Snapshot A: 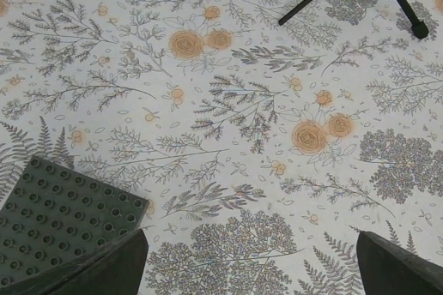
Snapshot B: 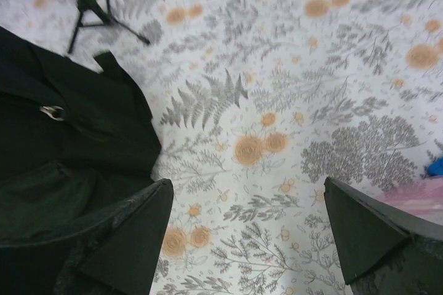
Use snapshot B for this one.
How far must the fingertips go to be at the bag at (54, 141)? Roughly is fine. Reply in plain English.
Approximately 262 millimeters.

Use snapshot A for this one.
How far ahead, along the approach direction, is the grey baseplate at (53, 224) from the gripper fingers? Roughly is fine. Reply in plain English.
Approximately 124 millimeters.

